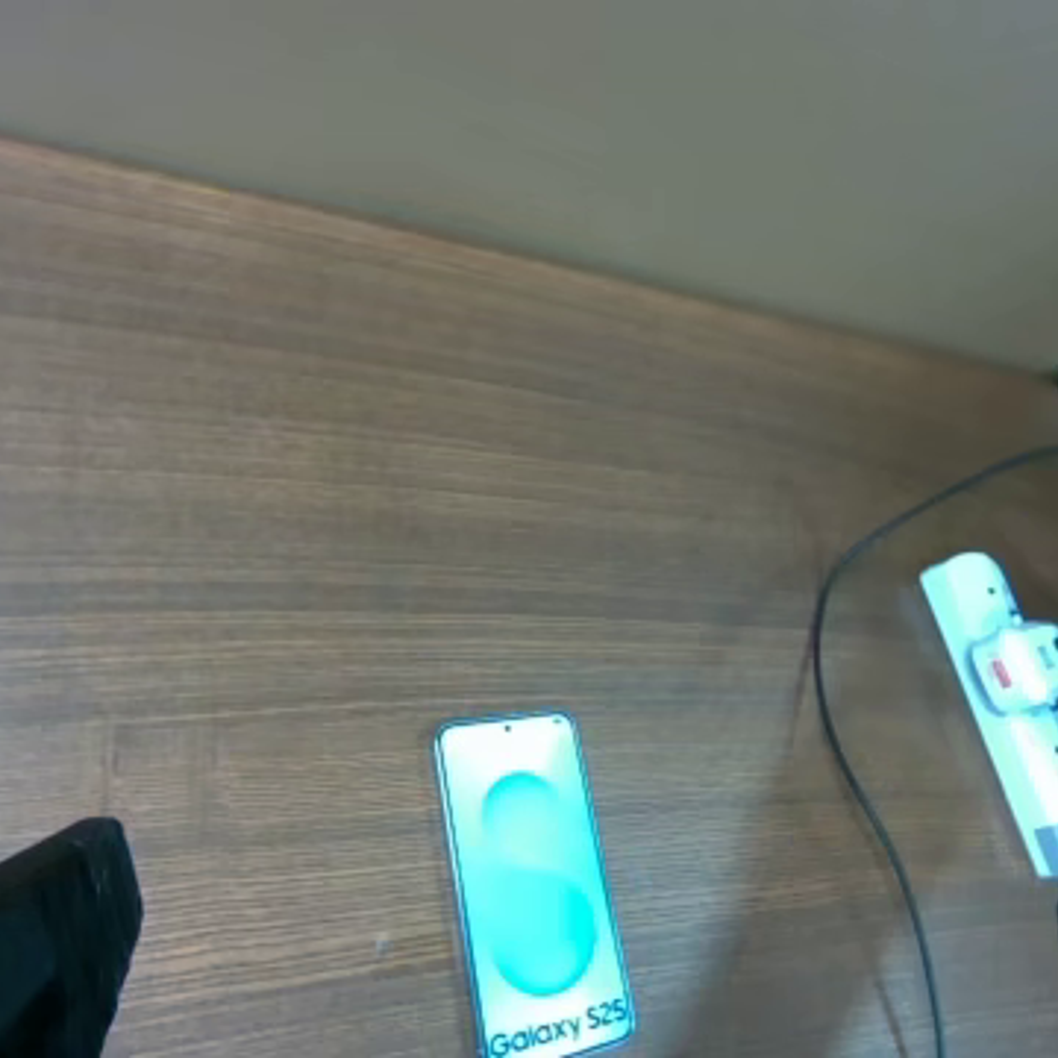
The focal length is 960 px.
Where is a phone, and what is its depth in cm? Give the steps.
Location: (551, 983)
Edge pixels: (455, 896), (604, 875)
Span in the image = sqrt((604 - 455)^2 + (896 - 875)^2) = 150 px
True span: about 7.0 cm
Depth = focal length * true span / span in the image = 960 * 7.0 / 150 = 44.8 cm
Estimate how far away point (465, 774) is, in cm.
42.6
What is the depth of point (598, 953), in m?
0.423
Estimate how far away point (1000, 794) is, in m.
0.593
